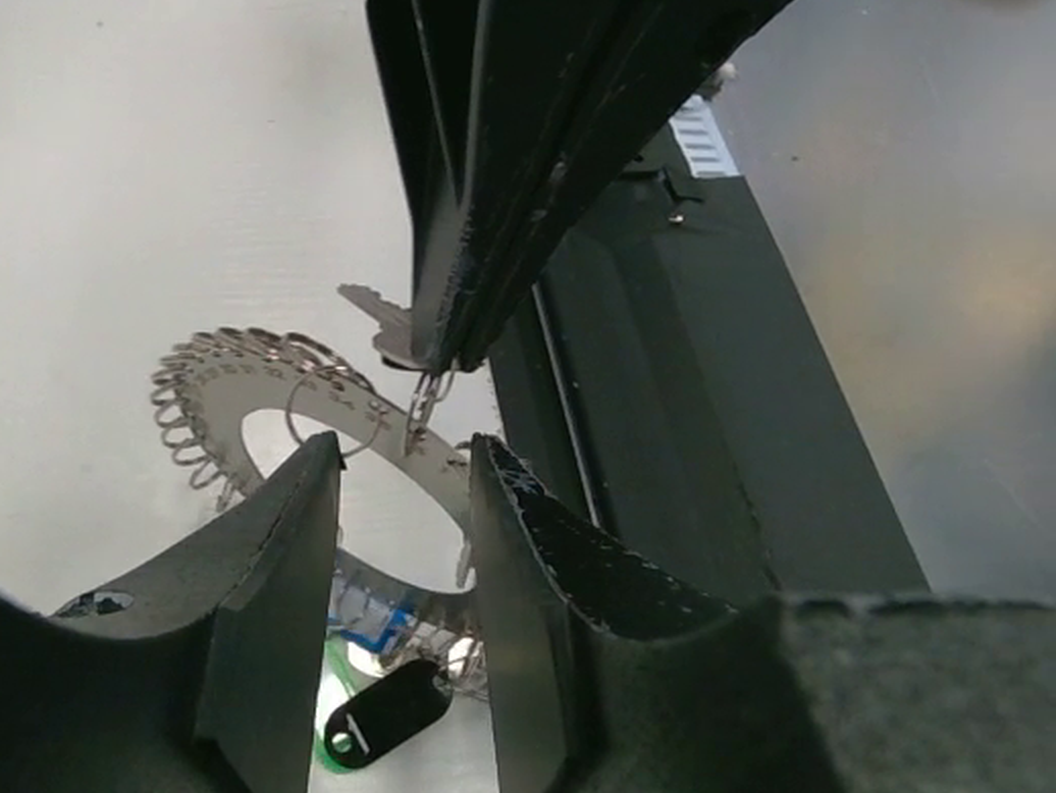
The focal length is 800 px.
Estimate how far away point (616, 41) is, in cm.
11.6
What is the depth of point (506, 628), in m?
0.110
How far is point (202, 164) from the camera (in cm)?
40.5
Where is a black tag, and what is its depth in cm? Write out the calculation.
Pixel: (398, 706)
Edges: (329, 751), (445, 676)
Span in the image = √((445 - 329)² + (751 - 676)²) = 138 px
True span ≈ 4.7 cm
Depth = focal length × true span / span in the image = 800 × 4.7 / 138 = 27.2 cm
